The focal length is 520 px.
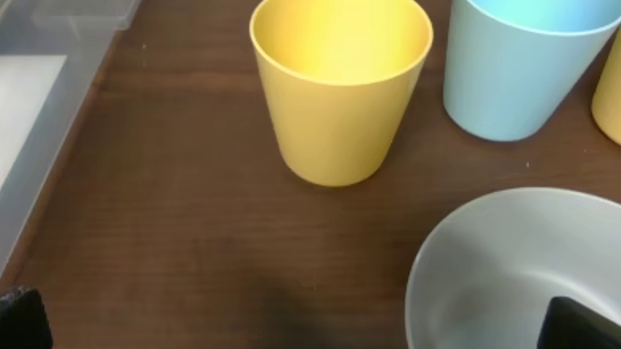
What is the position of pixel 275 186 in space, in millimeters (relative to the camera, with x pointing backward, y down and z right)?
(-261, 6, -18)

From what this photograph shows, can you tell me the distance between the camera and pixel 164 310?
0.22m

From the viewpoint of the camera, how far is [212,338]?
213 mm

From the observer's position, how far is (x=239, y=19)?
0.35 meters

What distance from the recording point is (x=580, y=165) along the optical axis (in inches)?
10.72

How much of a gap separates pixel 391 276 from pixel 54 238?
0.518ft

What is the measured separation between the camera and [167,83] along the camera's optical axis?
0.31 meters

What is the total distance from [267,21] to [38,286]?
154 mm

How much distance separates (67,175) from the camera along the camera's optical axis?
263mm

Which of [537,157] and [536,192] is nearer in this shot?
[536,192]

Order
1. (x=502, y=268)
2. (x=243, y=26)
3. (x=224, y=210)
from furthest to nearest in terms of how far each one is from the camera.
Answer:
(x=243, y=26) > (x=224, y=210) > (x=502, y=268)

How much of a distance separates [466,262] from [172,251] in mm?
130

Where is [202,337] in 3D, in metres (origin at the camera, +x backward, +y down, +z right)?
(-0.214, 0.067, -0.045)

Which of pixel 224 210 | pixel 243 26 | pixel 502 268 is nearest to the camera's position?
pixel 502 268

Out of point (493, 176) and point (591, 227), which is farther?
point (493, 176)

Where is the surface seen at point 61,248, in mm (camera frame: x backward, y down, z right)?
(-237, 34, -117)

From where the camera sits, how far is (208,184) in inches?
10.28

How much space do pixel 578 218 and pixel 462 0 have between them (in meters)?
0.10

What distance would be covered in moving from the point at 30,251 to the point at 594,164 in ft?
0.93

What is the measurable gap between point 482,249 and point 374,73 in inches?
3.80

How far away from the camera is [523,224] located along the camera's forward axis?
218 millimetres

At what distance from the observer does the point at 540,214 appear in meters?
0.21

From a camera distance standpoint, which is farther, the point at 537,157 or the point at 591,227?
the point at 537,157
